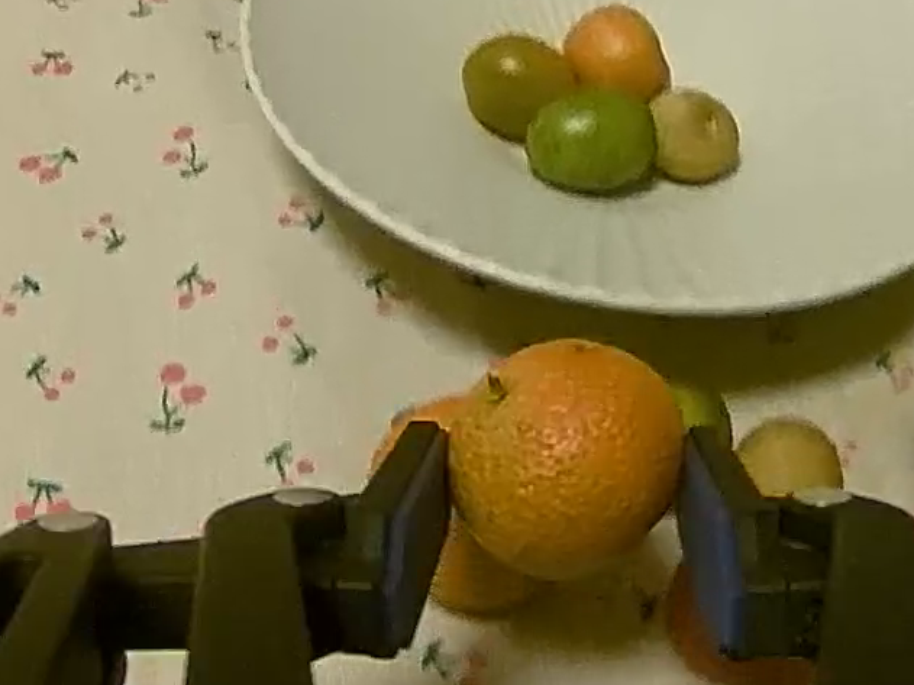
Question: How far off is the large orange near (567, 440) from the white plate near (856, 94)?
A) 8 inches
B) 25 inches
C) 14 inches
D) 42 inches
Answer: A

Question: 3 inches of clearance, enough for the large orange near (567, 440)?
A) No
B) Yes
Answer: B

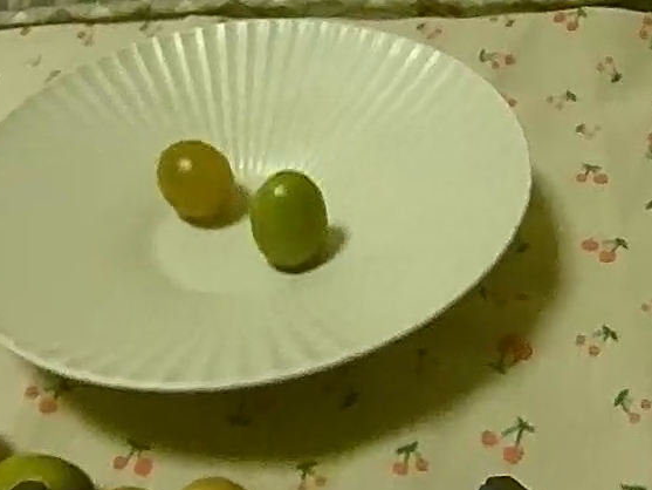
Question: How far off is the green fruit near (289, 223) from the white plate near (75, 265)?
A) 14 inches
B) 9 inches
C) 3 inches
D) 5 inches
Answer: C

Question: 3 inches of clearance, enough for the green fruit near (289, 223)?
A) No
B) Yes
Answer: B

